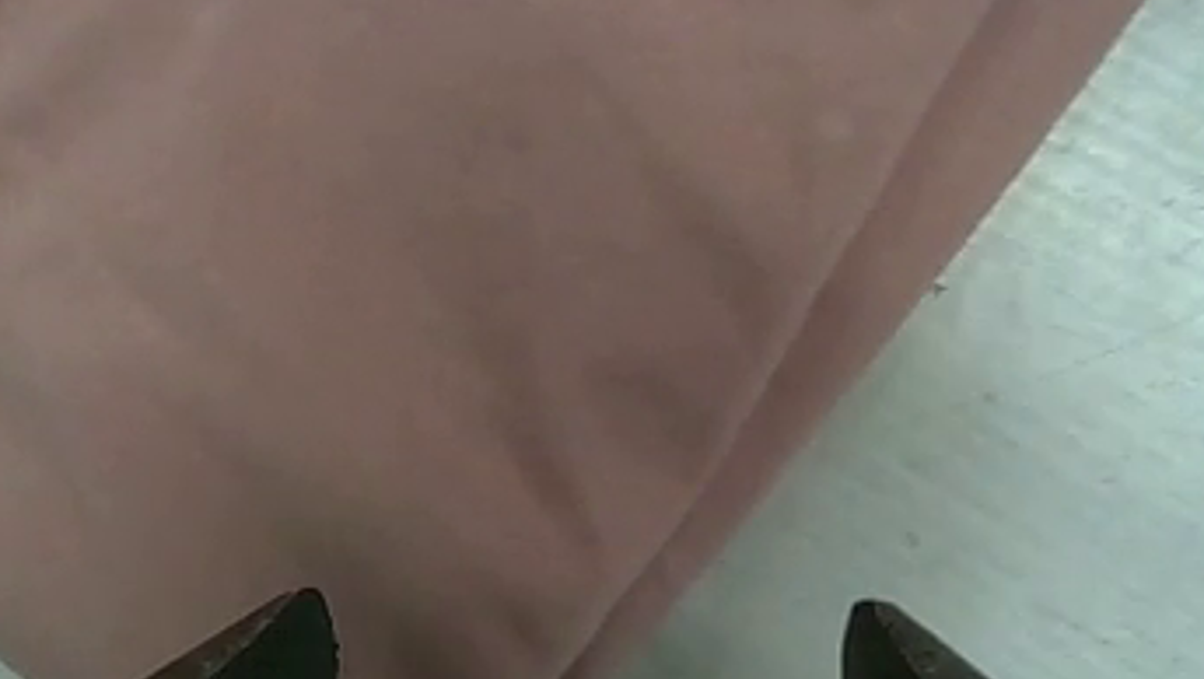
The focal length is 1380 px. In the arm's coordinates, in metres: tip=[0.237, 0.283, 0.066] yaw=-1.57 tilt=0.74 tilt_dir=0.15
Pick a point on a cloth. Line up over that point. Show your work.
Cloth: at (194, 120)
Where the gripper would land: (622, 577)
Gap right in the image ≈ -0.055 m
Gap up in the image ≈ 0.057 m
Image right, in the arm's axes = (cos(yaw), sin(yaw)) = (cos(-1.57), sin(-1.57)) = (0.001, -1.000)
Image up, in the arm's axes = (-sin(yaw), cos(yaw)) = (1.000, 0.001)
Move = gap right · image right + gap up · image up = -0.055 · (0.001, -1.000) + 0.057 · (1.000, 0.001) = (0.057, 0.055) m
New position = tip + move = (0.237, 0.283) + (0.057, 0.055) = (0.294, 0.338) m
Length of the move = √(0.057² + 0.055²) = 0.079 m
Lined up before moving (within 0.02 m)? 0.079 ≥ 0.02, so no
